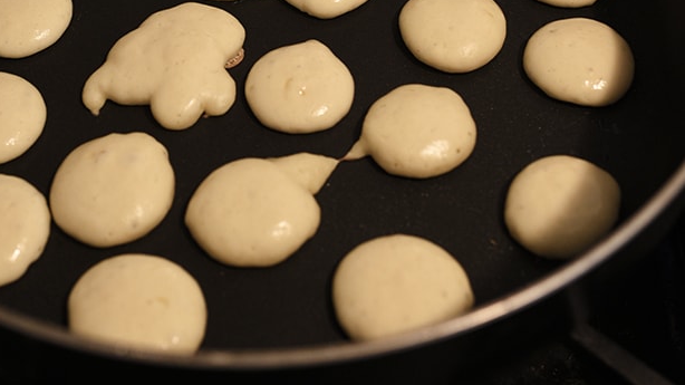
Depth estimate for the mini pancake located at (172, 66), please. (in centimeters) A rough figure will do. 58 centimeters from the camera.
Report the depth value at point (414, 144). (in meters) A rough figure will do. Depth: 0.55 meters.
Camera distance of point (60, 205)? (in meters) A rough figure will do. The camera is 0.55 meters from point (60, 205).
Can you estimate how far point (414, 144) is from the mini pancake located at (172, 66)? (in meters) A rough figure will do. approx 0.10 meters
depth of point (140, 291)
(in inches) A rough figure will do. Estimated at 20 inches.
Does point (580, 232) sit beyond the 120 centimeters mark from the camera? No.
